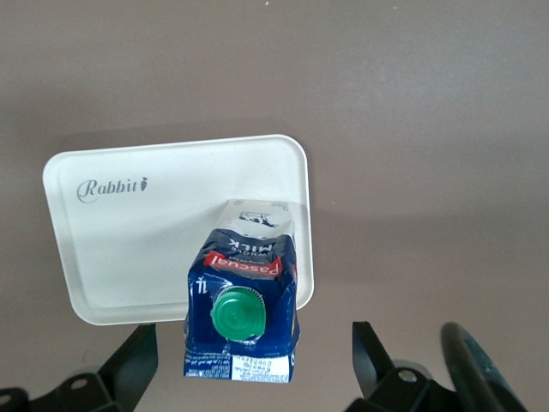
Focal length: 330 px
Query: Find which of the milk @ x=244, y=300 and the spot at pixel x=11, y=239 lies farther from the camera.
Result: The spot at pixel x=11, y=239.
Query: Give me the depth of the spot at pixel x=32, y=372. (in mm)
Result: About 451 mm.
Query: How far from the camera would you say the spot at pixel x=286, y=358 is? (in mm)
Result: About 214 mm.
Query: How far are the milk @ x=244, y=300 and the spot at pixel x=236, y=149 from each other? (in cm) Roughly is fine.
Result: About 22 cm.
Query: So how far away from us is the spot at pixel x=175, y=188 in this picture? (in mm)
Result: About 394 mm.
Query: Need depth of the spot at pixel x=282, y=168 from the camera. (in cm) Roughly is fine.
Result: About 39 cm.
